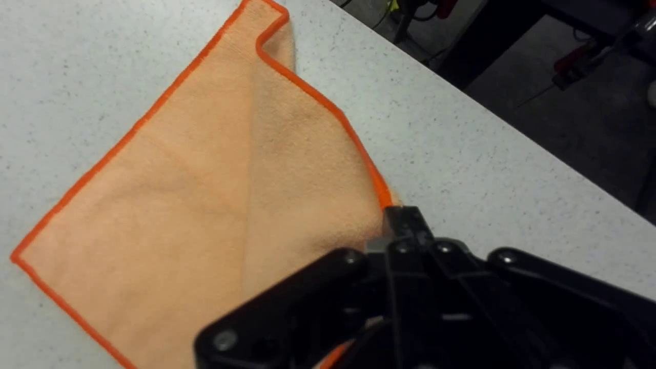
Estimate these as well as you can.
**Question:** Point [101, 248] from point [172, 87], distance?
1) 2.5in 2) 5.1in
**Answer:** 2)

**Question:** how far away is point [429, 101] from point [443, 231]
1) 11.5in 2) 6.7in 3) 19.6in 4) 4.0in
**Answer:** 4)

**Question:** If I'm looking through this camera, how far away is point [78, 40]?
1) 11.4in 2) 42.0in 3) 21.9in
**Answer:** 1)

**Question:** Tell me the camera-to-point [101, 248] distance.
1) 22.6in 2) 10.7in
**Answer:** 2)

